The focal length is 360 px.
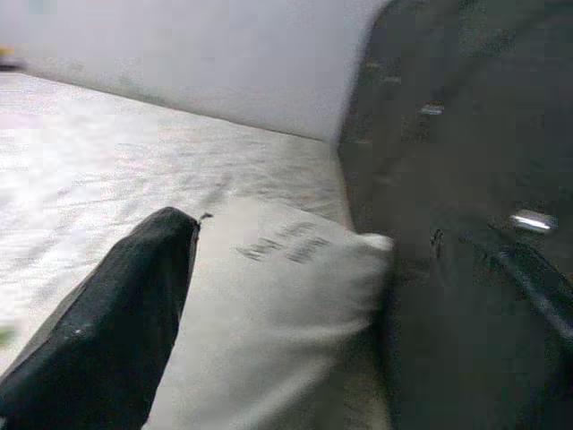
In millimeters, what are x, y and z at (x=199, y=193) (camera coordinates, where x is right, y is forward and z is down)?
(-221, 912, -42)

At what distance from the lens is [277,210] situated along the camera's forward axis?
0.627m

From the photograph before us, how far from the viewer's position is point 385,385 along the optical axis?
515mm

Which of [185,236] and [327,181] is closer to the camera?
[185,236]

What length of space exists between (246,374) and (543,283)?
32.4 centimetres

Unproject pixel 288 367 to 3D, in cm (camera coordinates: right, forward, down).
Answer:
(0.1, 37.5, 16.1)

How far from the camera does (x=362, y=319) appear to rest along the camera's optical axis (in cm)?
51.1

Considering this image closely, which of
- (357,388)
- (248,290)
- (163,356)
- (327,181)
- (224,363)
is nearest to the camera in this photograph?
(163,356)

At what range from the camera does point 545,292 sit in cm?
6.5

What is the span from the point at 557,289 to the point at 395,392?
48.6cm

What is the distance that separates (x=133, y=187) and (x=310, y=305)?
1.981 feet

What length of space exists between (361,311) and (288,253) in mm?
133

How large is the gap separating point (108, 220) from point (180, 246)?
0.742 metres

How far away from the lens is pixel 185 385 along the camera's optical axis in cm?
31.7

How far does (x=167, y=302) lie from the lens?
0.077 metres

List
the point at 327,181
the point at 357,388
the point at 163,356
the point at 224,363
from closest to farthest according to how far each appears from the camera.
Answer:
1. the point at 163,356
2. the point at 224,363
3. the point at 357,388
4. the point at 327,181

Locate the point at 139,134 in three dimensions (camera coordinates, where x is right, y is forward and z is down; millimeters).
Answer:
(-463, 1135, -236)

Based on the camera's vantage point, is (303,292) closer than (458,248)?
No

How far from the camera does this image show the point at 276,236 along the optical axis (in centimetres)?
52.6

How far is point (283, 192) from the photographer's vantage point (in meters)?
1.012

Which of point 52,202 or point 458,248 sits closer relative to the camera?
point 458,248

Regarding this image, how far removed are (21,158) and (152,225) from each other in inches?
39.54

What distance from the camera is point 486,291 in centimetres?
7.9
